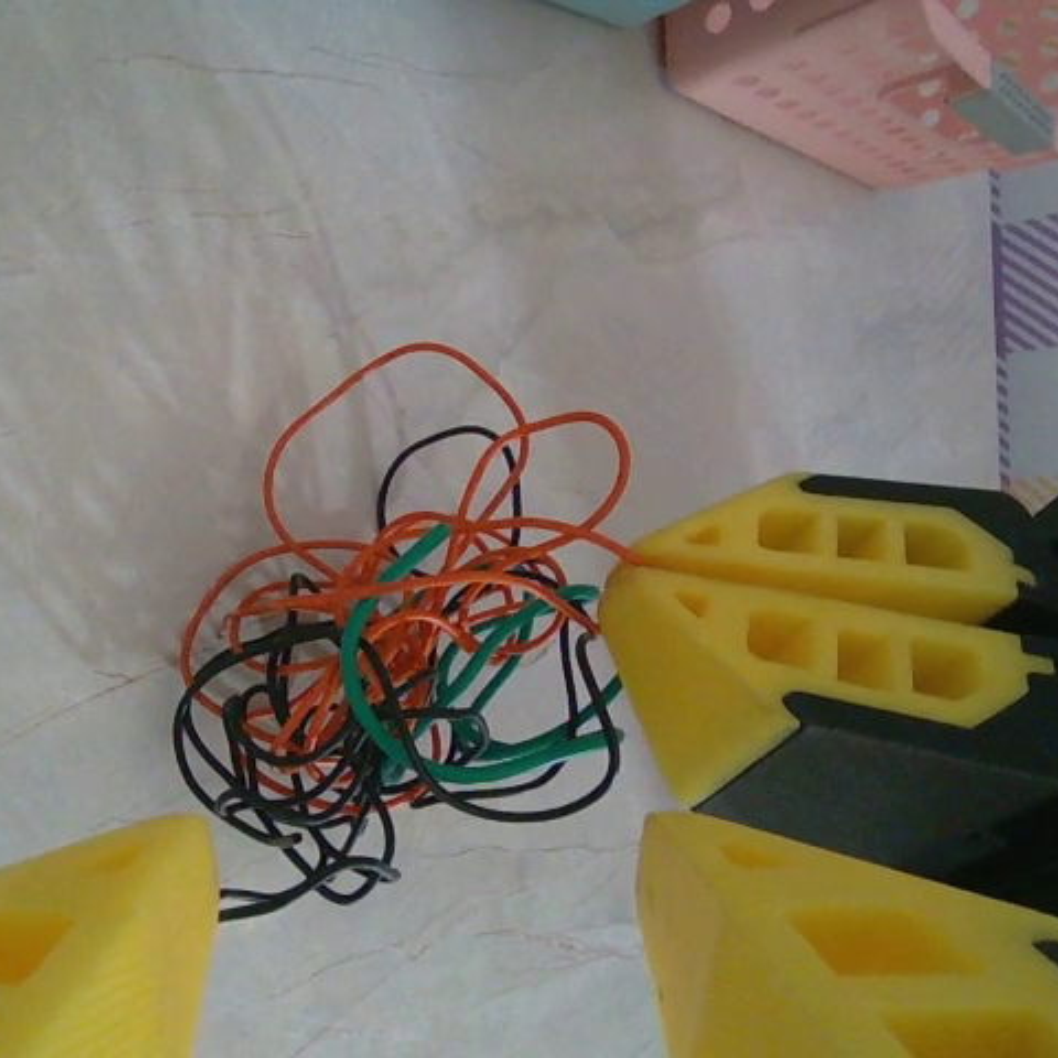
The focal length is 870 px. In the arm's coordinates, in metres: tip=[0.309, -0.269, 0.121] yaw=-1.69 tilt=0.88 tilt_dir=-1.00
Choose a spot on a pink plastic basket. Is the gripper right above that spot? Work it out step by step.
Pink plastic basket: pixel (865, 87)
Spot straight below the gripper: (69, 737)
Error right in the image ≈ 0.235 m
Error up in the image ≈ 0.194 m
Image right, in the arm's axes = (cos(yaw), sin(yaw)) = (cos(-1.69), sin(-1.69)) = (-0.119, -0.993)
Image up, in the arm's axes = (-sin(yaw), cos(yaw)) = (0.993, -0.119)
Move = error right * image right + error up * image up = 0.235 * (-0.119, -0.993) + 0.194 * (0.993, -0.119) = (0.165, -0.256) m
New position = tip + move = (0.309, -0.269) + (0.165, -0.256) = (0.474, -0.525) m
Length of the move = sqrt(0.165^2 + (-0.256)^2) = 0.305 m
Lined up (within 0.02 m)? 0.305 >= 0.02, so no
